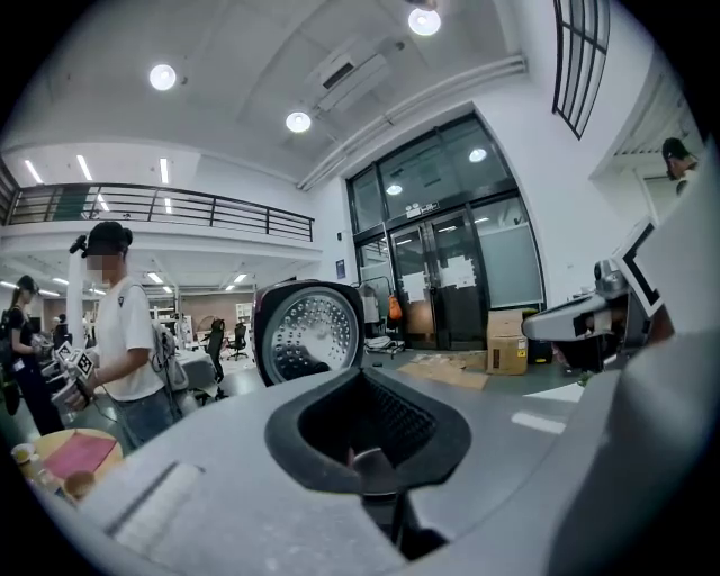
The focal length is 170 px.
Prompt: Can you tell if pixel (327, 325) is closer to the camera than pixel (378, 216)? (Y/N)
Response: Y

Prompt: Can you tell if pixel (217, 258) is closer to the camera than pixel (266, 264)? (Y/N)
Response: Y

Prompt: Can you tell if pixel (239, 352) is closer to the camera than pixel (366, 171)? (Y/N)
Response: N

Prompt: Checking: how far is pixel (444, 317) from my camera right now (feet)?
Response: 9.3

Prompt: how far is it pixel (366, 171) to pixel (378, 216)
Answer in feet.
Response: 4.5

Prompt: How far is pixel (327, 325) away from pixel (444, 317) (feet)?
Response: 9.8

